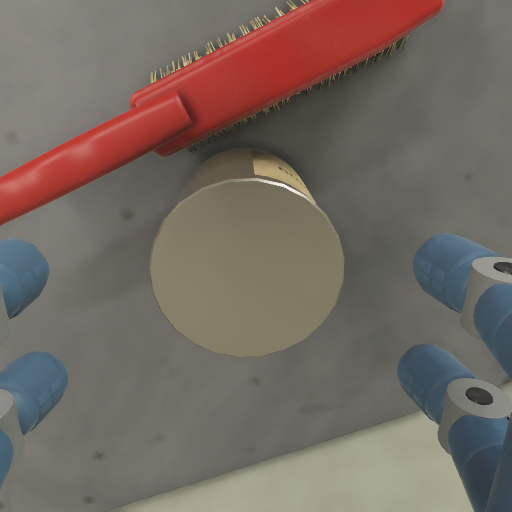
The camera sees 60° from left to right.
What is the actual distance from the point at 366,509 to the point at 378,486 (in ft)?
0.066

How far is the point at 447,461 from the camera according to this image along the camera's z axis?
0.335m

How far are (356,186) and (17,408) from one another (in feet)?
0.809

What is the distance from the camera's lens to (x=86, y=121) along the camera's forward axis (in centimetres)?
28.5

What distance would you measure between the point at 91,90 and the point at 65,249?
0.111 metres

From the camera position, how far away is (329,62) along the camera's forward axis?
8.72 inches

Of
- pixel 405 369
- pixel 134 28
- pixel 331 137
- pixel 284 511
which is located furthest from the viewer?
pixel 284 511

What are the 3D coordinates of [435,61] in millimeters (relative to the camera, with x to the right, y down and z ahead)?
(112, -121, 279)

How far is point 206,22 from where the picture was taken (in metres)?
0.267

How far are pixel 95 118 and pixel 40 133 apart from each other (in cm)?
3.7

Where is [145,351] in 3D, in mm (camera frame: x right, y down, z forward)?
(-87, 75, 350)

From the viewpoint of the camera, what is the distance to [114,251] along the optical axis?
0.319m

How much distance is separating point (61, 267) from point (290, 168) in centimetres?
17.8

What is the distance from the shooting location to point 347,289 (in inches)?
13.24

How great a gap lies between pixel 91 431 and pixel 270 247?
27.0cm

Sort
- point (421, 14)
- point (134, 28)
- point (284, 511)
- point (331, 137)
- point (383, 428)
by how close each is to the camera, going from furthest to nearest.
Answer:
1. point (383, 428)
2. point (284, 511)
3. point (331, 137)
4. point (134, 28)
5. point (421, 14)

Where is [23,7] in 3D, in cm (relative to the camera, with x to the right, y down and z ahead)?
(-13.5, -14.5, 26.0)

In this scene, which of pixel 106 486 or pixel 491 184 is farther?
pixel 106 486

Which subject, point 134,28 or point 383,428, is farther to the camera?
point 383,428

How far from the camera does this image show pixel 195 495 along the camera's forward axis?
39.5cm

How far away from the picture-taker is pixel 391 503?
0.322 metres

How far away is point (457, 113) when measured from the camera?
291 mm

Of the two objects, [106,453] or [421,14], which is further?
[106,453]
